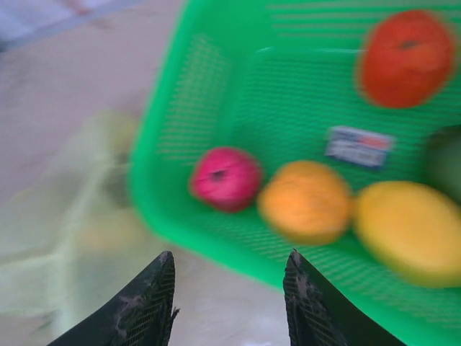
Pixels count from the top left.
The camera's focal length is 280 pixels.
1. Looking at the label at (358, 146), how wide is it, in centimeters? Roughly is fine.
Approx. 3 cm.
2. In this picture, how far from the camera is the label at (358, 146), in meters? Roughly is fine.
Approx. 0.28 m.
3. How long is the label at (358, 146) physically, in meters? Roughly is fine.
Approx. 0.06 m.
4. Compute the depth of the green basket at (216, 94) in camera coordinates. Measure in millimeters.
Approx. 323 mm.
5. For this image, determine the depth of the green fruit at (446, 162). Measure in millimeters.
Approx. 199 mm.
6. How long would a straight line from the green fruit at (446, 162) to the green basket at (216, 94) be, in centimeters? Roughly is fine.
Approx. 22 cm.
